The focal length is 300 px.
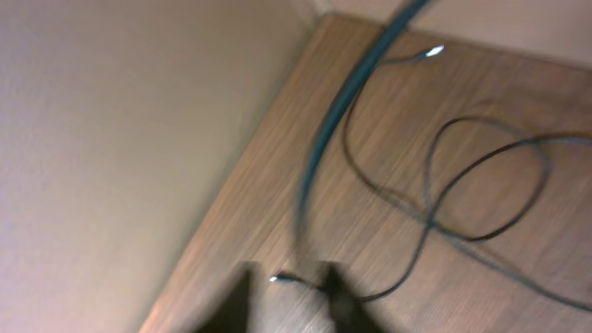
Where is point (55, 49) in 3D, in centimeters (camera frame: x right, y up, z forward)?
(-22.7, 11.1, 28.4)

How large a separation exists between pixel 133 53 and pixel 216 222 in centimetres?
27.3

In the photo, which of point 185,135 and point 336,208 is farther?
point 185,135

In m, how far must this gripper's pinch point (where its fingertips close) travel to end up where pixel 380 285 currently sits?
0.273

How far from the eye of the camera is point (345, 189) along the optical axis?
383 mm

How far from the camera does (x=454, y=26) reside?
336 mm

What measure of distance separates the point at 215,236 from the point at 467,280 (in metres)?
0.350

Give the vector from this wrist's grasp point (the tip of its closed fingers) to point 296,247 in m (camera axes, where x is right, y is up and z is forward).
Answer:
(0.004, -0.074, 0.304)

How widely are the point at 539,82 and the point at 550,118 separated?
0.131ft

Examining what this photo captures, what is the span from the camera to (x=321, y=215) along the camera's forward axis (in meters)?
0.391

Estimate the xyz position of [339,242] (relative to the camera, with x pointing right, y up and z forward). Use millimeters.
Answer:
(57, -95, 368)

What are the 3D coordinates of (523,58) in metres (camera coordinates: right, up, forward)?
(0.240, 0.112, 0.311)

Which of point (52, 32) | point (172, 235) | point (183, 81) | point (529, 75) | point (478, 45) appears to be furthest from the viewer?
point (172, 235)

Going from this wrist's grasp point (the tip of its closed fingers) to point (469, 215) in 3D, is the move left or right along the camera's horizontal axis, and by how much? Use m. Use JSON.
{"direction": "right", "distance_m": 0.179}

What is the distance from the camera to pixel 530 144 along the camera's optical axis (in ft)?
0.948

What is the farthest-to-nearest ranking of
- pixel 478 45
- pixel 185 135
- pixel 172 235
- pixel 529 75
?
pixel 172 235
pixel 185 135
pixel 478 45
pixel 529 75

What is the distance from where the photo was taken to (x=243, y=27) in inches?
15.80

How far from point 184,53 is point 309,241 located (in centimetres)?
28.4

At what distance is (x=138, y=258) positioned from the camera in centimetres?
46.4

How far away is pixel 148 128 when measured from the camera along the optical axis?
0.381 meters

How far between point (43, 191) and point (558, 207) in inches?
20.54

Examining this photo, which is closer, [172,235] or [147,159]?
[147,159]

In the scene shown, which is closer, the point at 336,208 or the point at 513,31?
the point at 513,31

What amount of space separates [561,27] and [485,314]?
26.6 cm

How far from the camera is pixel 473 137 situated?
0.318 metres

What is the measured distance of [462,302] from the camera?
0.287m

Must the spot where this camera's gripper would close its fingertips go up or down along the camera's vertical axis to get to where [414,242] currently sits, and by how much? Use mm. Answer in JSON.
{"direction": "down", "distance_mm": 49}
